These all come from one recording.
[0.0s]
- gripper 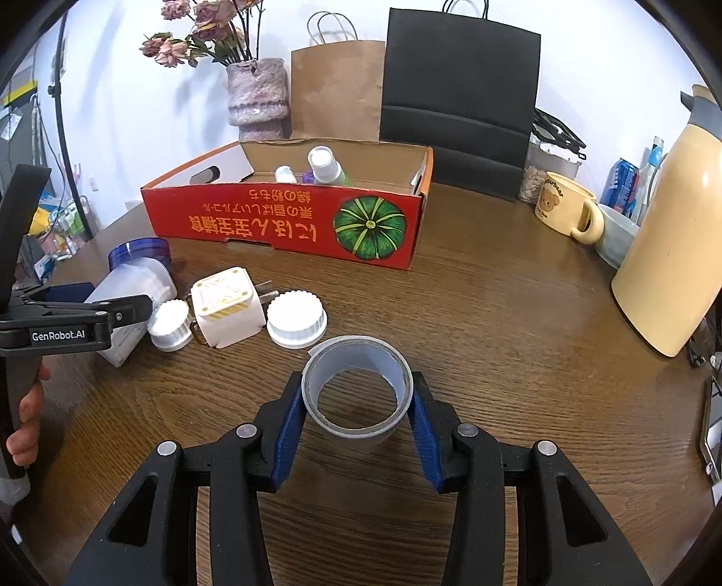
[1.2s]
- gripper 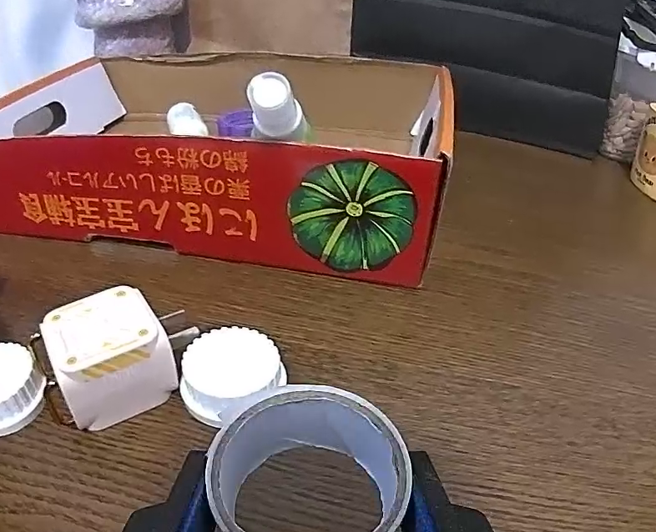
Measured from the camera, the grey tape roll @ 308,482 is 160 mm away.
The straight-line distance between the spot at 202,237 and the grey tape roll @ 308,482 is 145 mm.
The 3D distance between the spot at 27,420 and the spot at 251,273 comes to 131 mm.
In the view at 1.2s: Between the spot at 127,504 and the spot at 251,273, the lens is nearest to the spot at 127,504.
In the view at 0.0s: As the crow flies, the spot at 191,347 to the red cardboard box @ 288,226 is 130 mm.
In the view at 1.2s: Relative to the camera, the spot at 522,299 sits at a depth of 252 mm.
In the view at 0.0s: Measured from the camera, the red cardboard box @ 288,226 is 232 mm away.
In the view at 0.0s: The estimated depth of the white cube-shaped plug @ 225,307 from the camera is 153 mm.
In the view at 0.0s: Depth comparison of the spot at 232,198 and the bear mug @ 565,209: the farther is the bear mug @ 565,209.
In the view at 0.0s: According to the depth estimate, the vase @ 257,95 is 398 mm from the camera.
